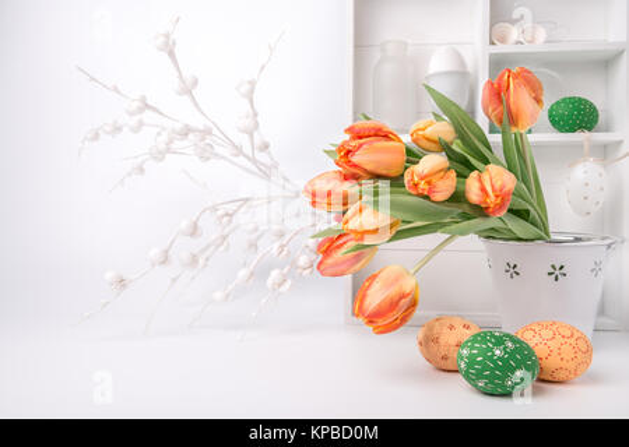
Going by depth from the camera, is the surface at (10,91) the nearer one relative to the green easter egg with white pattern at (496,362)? Nope
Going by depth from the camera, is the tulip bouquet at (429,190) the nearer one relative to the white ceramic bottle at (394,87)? Yep
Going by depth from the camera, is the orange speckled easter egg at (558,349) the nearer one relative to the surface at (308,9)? Yep
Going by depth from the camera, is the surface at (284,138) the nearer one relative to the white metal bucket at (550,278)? Nope
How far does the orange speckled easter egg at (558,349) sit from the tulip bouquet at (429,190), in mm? 148 millimetres
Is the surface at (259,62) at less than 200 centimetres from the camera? Yep
